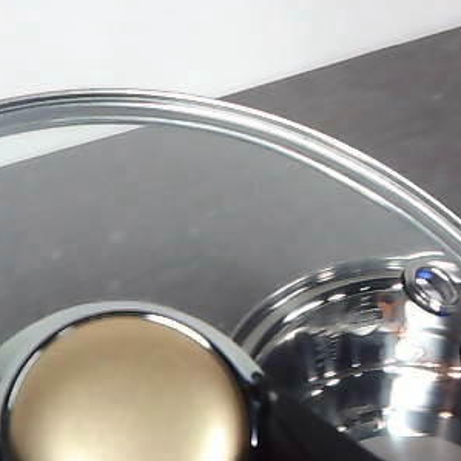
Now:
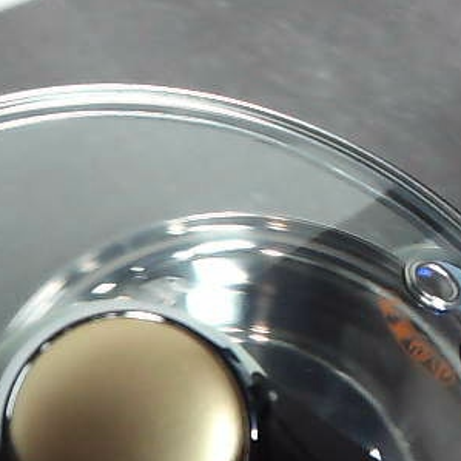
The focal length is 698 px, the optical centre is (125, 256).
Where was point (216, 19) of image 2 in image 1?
[429, 108]
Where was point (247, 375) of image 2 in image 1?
moved
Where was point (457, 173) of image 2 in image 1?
out of view
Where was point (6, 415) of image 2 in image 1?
moved
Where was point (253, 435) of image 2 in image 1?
moved
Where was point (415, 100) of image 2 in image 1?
out of view
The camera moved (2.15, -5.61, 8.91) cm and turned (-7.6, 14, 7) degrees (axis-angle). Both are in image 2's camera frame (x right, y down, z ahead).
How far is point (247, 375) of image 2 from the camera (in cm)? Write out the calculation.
Match in image 1: it moved, so can't triangulate
Estimated depth ≈ 11.2 cm
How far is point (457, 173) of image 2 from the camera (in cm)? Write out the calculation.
Match in image 1: out of view, so can't triangulate
Estimated depth ≈ 56.2 cm
